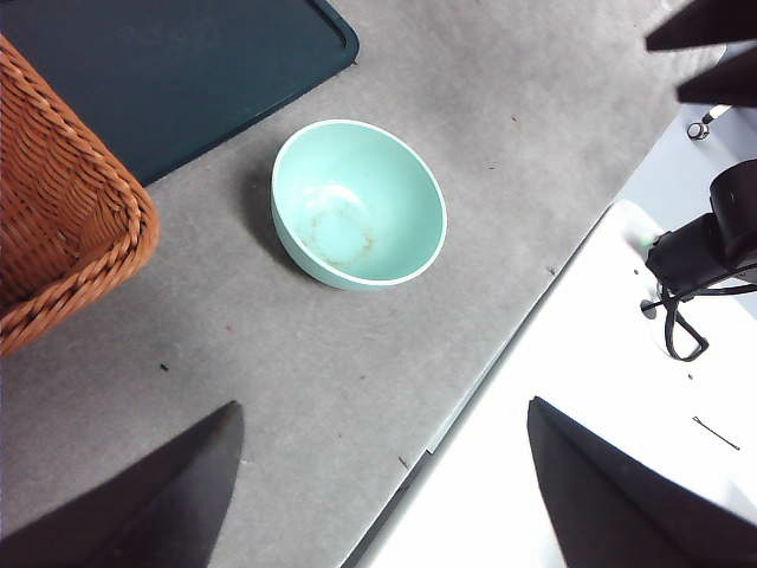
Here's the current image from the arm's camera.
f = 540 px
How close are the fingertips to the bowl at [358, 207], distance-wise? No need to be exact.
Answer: around 12 inches
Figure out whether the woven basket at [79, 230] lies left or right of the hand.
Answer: left
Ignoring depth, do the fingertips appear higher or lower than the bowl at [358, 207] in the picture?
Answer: lower
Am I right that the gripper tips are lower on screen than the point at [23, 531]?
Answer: no
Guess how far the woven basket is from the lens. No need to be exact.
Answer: around 12 inches
